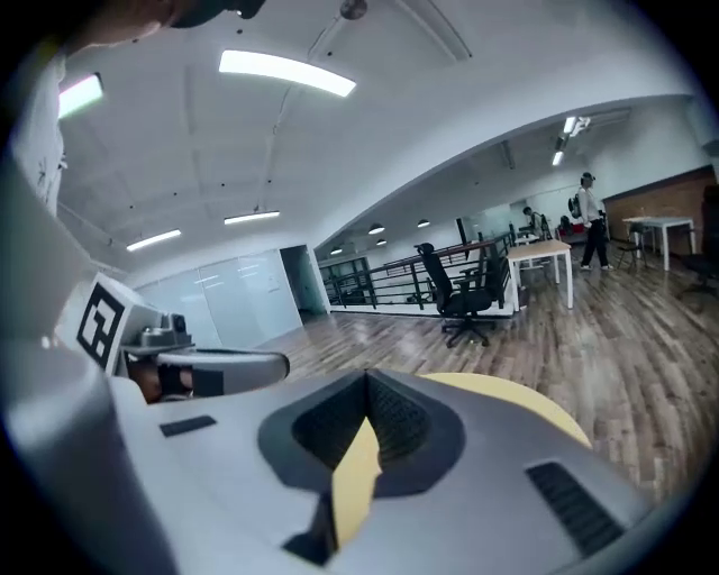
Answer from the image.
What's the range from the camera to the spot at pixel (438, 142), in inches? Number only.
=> 69.3
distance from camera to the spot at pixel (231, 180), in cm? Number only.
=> 271.9
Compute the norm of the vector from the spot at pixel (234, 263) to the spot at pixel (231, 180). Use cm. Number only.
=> 207.7
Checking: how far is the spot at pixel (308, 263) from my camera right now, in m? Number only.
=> 4.913
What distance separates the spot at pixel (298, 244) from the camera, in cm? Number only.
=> 482.5
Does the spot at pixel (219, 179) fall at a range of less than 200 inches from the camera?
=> yes
